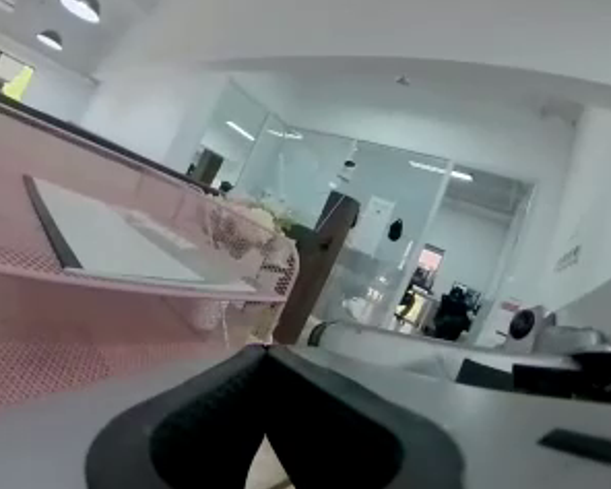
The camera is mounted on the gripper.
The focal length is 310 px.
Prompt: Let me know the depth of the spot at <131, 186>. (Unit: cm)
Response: 42.2 cm.

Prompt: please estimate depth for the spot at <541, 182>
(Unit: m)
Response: 2.766 m.

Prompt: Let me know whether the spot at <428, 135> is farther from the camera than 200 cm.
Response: Yep.

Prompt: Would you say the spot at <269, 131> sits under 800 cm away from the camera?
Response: Yep.

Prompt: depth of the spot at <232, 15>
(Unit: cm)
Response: 258.6 cm.

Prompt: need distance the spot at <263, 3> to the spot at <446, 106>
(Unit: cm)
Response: 233.5 cm.

